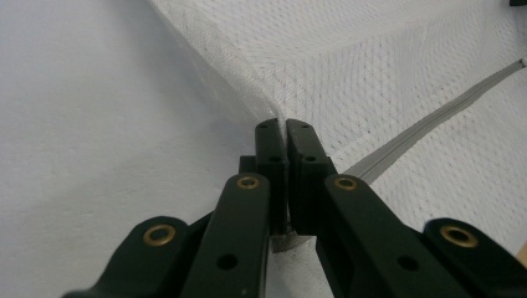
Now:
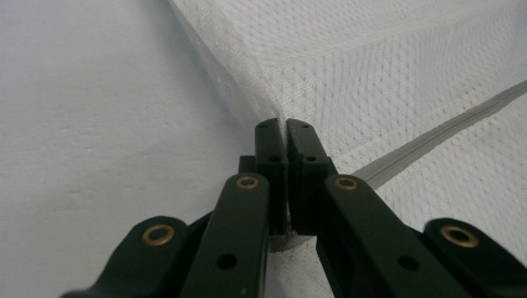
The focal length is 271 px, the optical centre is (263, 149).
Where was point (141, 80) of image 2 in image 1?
[18, 125]
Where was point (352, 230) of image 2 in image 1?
on the gripper
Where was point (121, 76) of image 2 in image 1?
out of view
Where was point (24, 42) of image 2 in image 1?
out of view
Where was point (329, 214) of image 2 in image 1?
on the gripper
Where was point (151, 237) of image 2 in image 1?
on the gripper
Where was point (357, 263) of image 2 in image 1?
on the gripper
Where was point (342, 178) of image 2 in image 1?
on the gripper
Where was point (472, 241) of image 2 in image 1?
on the gripper
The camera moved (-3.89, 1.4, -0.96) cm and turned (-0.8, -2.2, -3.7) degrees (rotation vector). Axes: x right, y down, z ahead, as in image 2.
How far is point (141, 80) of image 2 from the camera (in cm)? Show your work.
In image 1: (18, 125)
Lens distortion: small
With the camera's turn undone = (18, 125) rotated by (0.8, 2.2, 3.7) degrees = (38, 107)
Disparity in x = 38 - 141 = -103 px
Pixels from centre = 38 - 263 = -225 px
Depth = (focal length × move right - pixels from centre × move ahead) / disparity = (271 × (-3.89) - (-225) × (-0.96)) / (-103) = (-1054.19 - 216) / (-103) = -1270.19 / (-103) = 12.3 cm
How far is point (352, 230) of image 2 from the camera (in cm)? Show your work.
In image 1: it moves with the camera, so can't triangulate
Depth ≈ 6.0 cm
